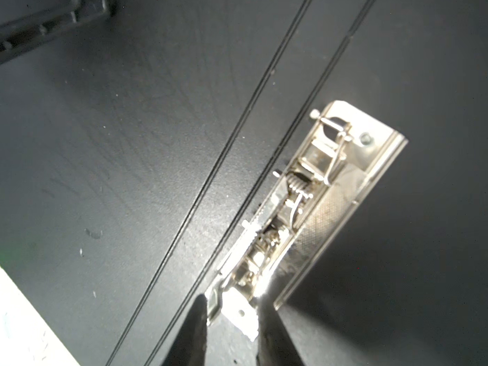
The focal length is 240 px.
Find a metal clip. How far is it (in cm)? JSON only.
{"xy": [316, 201], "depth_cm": 9.2}
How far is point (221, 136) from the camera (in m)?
0.106
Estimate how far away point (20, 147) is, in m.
0.158
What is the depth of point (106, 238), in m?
0.136
